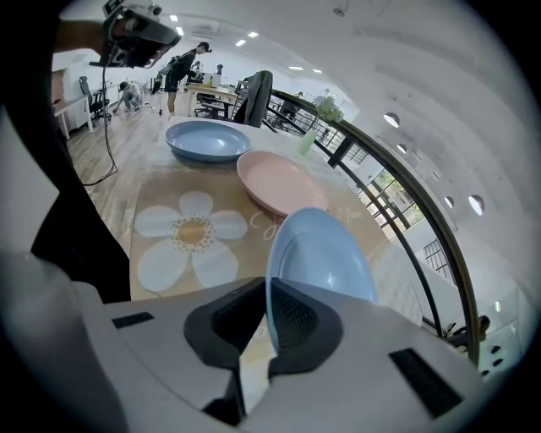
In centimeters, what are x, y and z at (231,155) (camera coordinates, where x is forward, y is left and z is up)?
(28.4, 9.2, 14.7)

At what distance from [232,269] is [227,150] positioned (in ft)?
1.110

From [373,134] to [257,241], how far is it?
5641 mm

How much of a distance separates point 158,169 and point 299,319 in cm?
34.0

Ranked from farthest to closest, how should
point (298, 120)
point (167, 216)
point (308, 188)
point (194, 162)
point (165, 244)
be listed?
point (298, 120)
point (308, 188)
point (194, 162)
point (167, 216)
point (165, 244)

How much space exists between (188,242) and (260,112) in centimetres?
145.8

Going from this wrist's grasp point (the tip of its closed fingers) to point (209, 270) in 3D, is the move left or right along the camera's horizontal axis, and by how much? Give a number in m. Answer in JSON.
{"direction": "left", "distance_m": 0.074}

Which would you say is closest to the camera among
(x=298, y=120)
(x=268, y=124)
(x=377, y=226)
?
(x=377, y=226)

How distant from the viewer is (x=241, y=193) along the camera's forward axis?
0.265 metres

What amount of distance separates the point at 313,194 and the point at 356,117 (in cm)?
566.1

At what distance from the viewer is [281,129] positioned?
360.4 cm

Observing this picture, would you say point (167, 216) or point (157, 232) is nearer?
point (157, 232)

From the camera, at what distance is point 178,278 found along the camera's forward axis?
13.2 centimetres

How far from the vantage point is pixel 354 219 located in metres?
0.412

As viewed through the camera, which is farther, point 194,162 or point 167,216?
point 194,162

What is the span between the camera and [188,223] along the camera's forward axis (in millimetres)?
181

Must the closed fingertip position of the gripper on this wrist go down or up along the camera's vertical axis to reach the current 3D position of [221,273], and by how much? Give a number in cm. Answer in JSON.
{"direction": "down", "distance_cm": 2.5}

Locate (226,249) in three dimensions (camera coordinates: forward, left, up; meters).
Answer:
(0.182, 0.065, -0.050)

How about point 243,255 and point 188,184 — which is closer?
point 243,255

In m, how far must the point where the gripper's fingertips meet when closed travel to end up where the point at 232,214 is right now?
0.143

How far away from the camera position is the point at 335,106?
1.357ft

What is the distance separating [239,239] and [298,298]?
0.474 ft

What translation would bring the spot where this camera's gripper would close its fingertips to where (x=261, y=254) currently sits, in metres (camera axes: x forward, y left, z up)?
(0.093, 0.005, -0.010)

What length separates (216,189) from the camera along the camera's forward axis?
0.244 metres

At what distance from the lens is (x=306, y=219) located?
166 mm

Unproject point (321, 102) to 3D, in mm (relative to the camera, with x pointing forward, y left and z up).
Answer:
(423, -227, 491)

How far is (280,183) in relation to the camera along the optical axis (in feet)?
1.116
